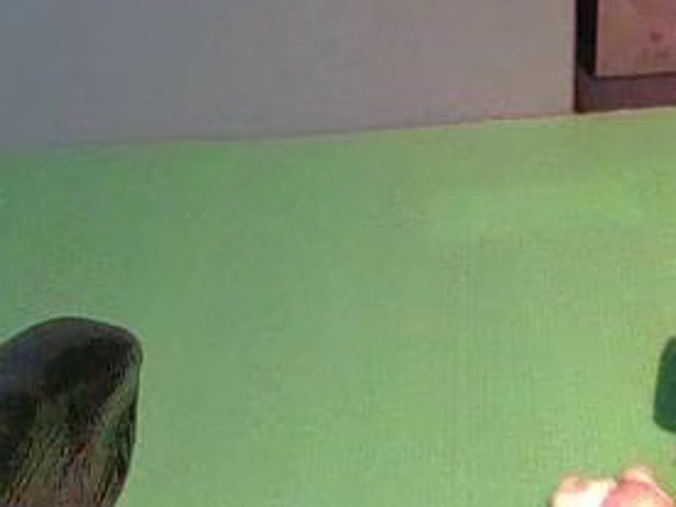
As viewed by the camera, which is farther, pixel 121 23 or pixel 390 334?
pixel 121 23

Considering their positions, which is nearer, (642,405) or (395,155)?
(642,405)

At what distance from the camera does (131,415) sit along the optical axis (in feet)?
0.333

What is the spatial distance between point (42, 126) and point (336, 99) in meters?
0.160

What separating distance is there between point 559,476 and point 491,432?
3.1 centimetres

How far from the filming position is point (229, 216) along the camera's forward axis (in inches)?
19.18

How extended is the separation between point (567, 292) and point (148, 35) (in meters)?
0.245

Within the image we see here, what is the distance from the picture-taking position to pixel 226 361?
408 mm

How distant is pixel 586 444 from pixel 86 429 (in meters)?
0.292

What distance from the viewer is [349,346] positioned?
1.329 ft

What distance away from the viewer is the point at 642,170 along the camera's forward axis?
47.0 cm

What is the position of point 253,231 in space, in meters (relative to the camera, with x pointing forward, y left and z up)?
(0.474, 0.039, 0.010)

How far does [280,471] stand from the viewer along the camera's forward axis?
359 mm

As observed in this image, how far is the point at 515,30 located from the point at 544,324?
16.3 cm

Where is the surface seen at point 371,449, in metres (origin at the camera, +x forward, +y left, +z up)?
(0.362, -0.013, -0.072)

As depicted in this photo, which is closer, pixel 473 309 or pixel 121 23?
pixel 473 309

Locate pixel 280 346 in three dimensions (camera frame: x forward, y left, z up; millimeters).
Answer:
(411, 23, -39)

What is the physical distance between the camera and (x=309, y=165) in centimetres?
51.2

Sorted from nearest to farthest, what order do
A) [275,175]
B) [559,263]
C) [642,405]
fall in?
[642,405] < [559,263] < [275,175]

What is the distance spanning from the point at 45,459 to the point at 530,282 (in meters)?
0.359

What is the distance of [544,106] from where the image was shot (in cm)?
51.5

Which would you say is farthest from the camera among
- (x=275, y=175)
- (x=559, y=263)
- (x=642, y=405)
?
(x=275, y=175)

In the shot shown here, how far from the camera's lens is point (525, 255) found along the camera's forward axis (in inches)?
17.11
